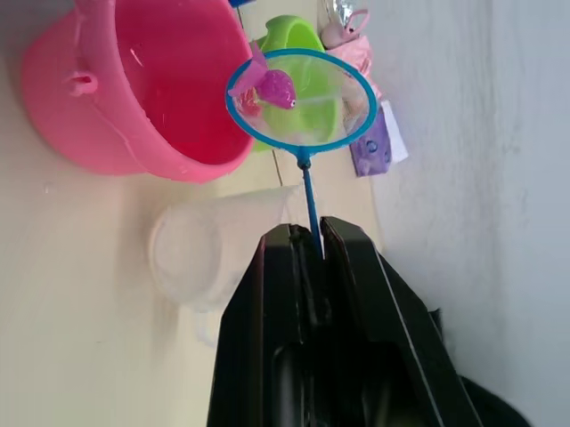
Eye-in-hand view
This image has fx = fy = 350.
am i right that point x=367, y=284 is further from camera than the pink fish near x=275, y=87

no

